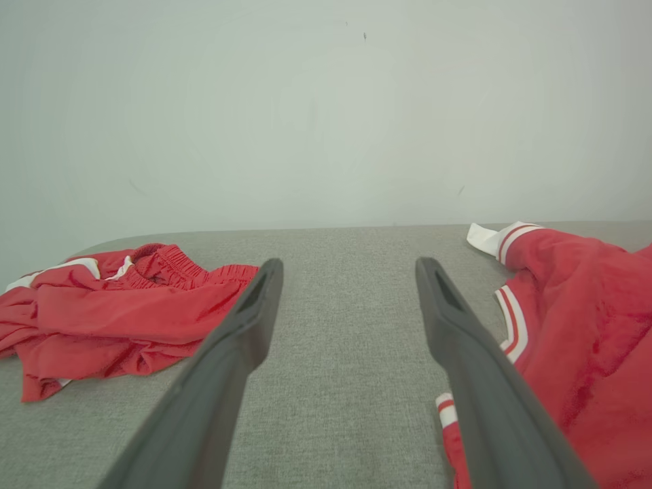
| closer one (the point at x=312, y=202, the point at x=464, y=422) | the point at x=464, y=422 |
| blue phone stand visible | no |
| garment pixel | x=623, y=326 |
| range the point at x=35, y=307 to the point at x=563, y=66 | 30.4 in |
